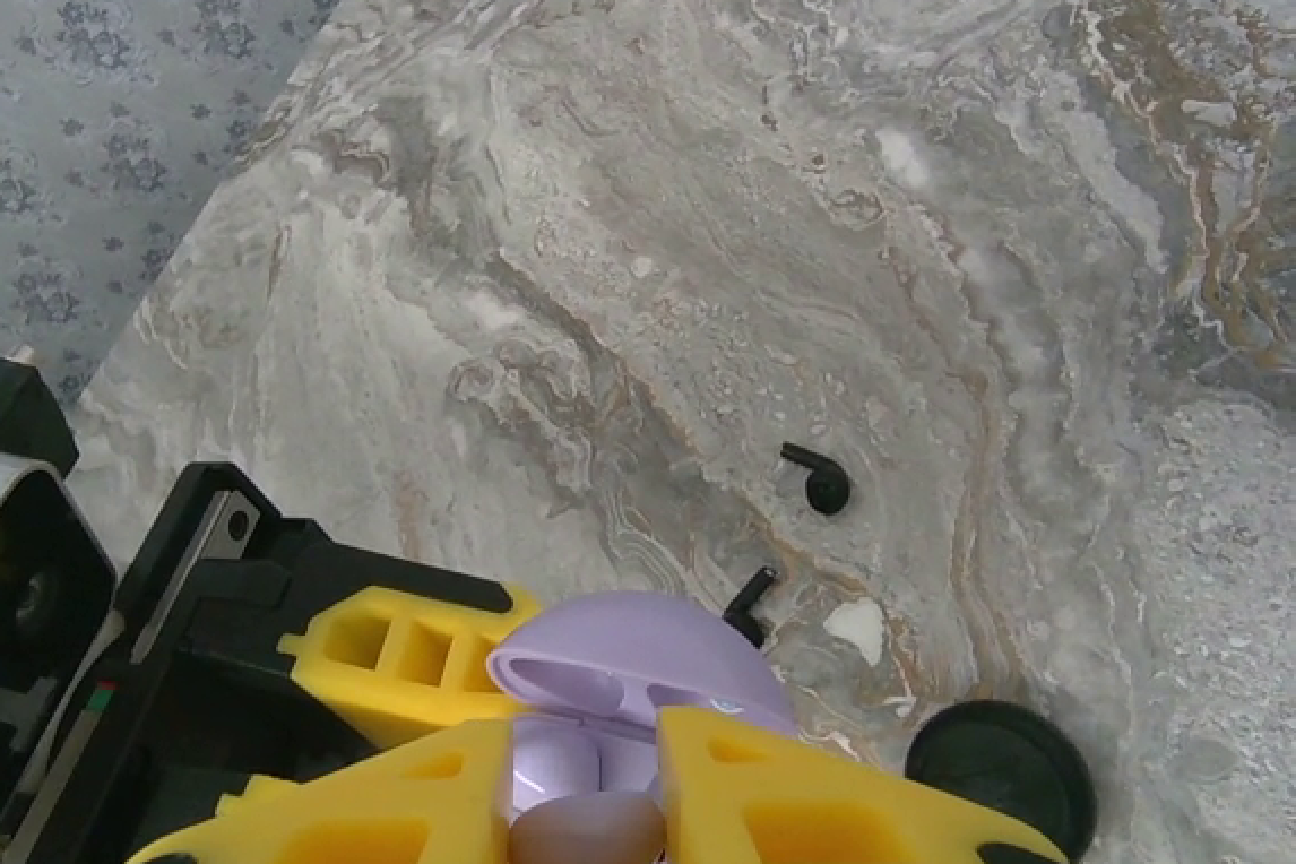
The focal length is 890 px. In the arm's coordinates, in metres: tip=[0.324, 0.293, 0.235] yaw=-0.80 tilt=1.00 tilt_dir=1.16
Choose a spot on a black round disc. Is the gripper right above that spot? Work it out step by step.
Black round disc: pixel (996, 756)
Spot straight below the gripper: (603, 756)
Offset right in the picture ~ 0.015 m
Offset up in the picture ~ 0.012 m
Picture right, in the arm's axes = (cos(yaw), sin(yaw)) = (cos(-0.80), sin(-0.80)) = (0.697, -0.717)
Picture up, in the arm's axes = (-sin(yaw), cos(yaw)) = (0.717, 0.697)
Move = offset right * picture right + offset up * picture up = 0.015 * (0.697, -0.717) + 0.012 * (0.717, 0.697) = (0.019, -0.002) m
Goal = tip + move = (0.324, 0.293) + (0.019, -0.002) = (0.343, 0.291) m
Distance to move = sqrt(0.019**2 + (-0.002)**2) = 0.019 m
Lined up (within 0.02 m)? 0.019 < 0.02, so yes
